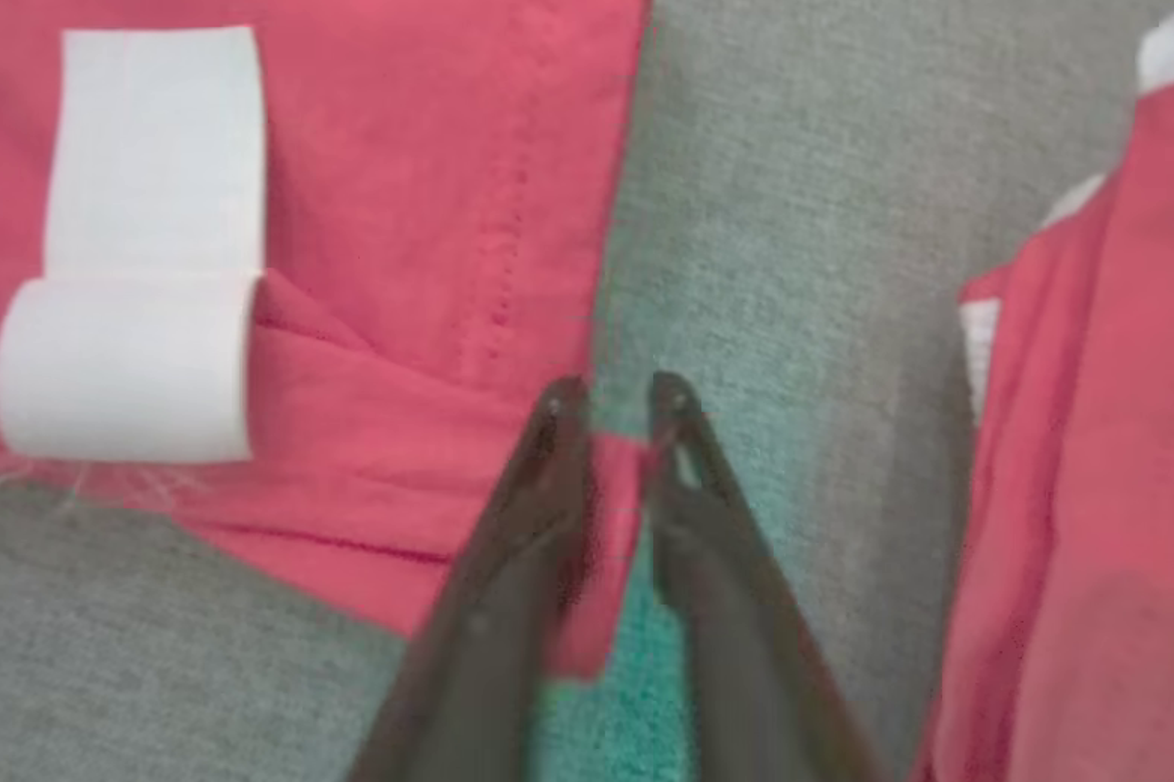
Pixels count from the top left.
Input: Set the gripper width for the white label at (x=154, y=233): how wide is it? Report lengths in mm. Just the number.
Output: 31
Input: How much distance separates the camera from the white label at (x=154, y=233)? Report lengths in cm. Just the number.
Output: 10.3
